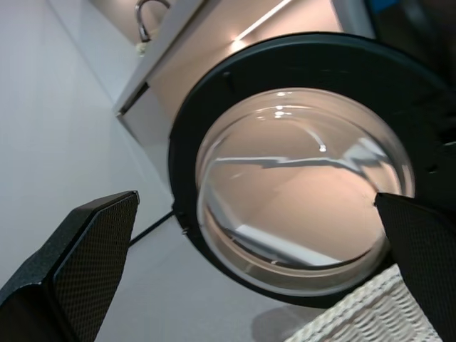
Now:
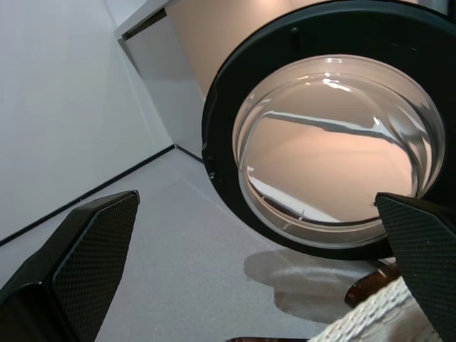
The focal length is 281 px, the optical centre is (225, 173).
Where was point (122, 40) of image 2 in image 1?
[121, 116]
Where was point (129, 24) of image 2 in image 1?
[123, 99]
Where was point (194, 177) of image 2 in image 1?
hidden
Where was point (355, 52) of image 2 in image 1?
[290, 85]
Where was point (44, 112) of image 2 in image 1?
[51, 190]
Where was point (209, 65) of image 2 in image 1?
hidden
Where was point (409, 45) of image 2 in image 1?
[338, 70]
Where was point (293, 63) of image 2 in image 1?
[235, 106]
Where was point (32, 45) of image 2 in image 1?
[39, 131]
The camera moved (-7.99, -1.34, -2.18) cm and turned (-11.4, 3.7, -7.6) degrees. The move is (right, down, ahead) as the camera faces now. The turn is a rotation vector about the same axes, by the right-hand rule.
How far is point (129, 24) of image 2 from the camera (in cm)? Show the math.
In image 1: (123, 99)
Lens distortion: small
Without the rotation = (123, 99) rotated by (11.4, -3.7, 7.6) degrees = (108, 16)
Shift in x = 108 - 129 = -21 px
Pixels from centre = 108 - 225 = -117 px
Depth = (focal length * move right - pixels from centre * move ahead) / shift = (281 * (-7.99) - (-117) * (-2.18)) / (-21) = (-2245.19 - 255.06) / (-21) = -2500.25 / (-21) = 119.1 cm
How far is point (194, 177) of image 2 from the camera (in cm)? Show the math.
In image 1: hidden, so can't triangulate
Depth by eye: about 136.5 cm
